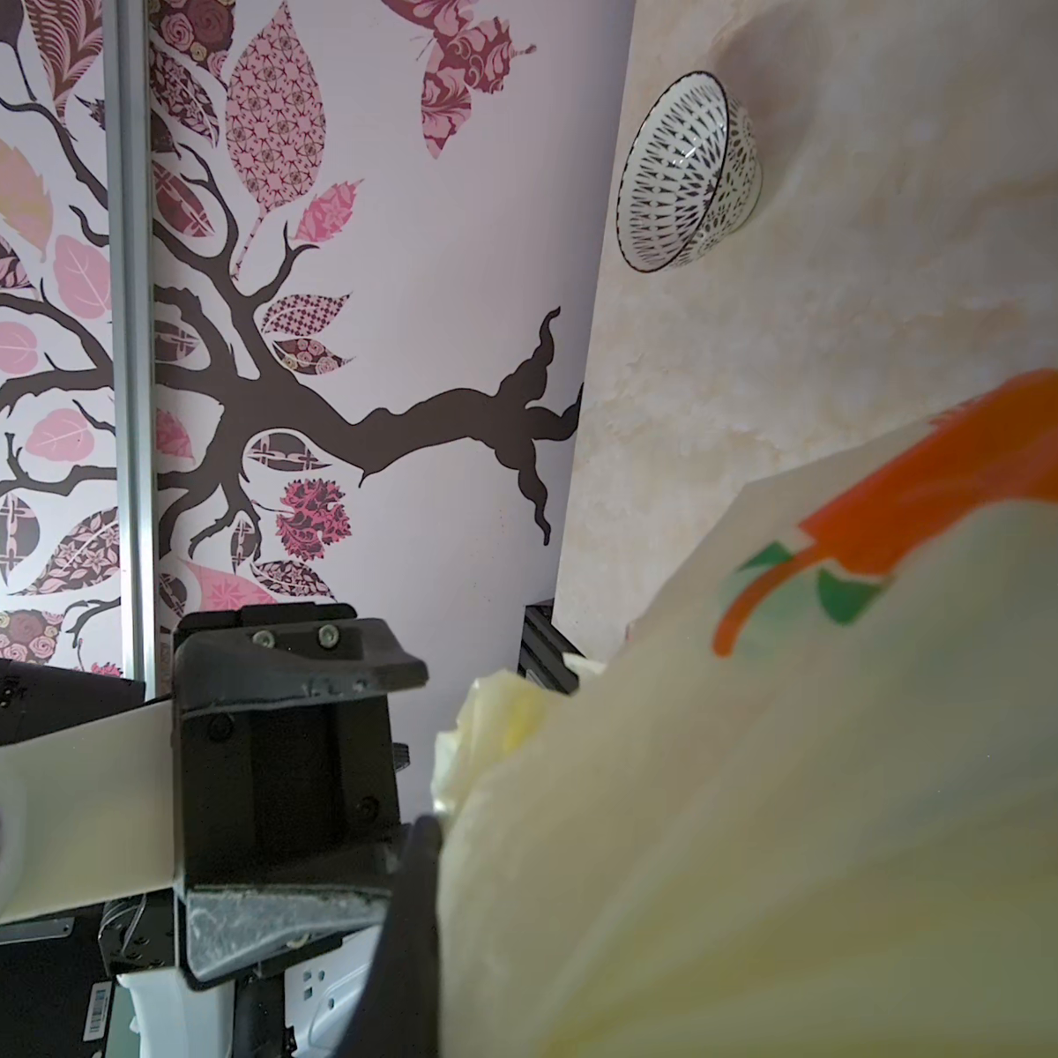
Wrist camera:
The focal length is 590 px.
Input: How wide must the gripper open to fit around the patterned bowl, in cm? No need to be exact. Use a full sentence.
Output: The span of the patterned bowl from edge to edge is 11 cm.
